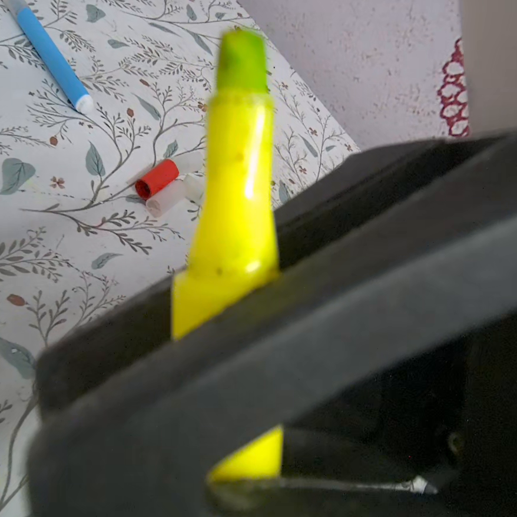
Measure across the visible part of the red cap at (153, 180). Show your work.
Real size ≈ 3.8 cm
Opposite edges: (137, 193), (175, 165)
Size in the image = √((175 - 137)² + (193 - 165)²) = 47 px
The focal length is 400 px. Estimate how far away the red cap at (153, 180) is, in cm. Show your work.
Depth = focal length · real size / size in the image = 400 · 3.8 / 47 = 32.3 cm
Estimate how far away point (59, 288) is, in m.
0.247
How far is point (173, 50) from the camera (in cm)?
43.2
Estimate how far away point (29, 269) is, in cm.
24.2
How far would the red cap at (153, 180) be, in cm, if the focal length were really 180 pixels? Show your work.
Depth = focal length · real size / size in the image = 180 · 3.8 / 47 = 14.6 cm
